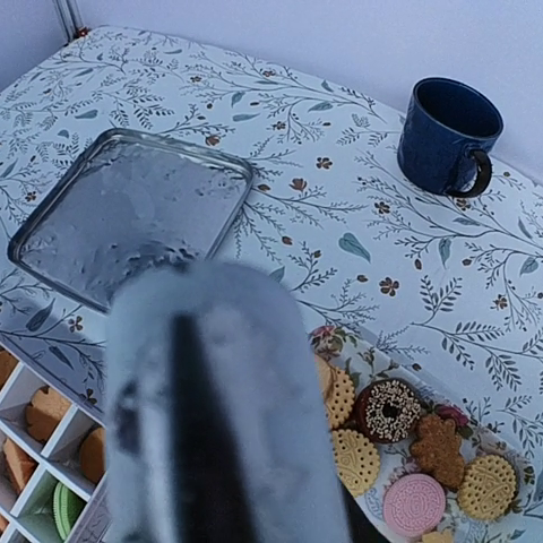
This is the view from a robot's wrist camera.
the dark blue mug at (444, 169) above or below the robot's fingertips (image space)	above
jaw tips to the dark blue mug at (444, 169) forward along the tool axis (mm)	253
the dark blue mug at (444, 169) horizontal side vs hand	right
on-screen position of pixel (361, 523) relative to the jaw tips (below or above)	below
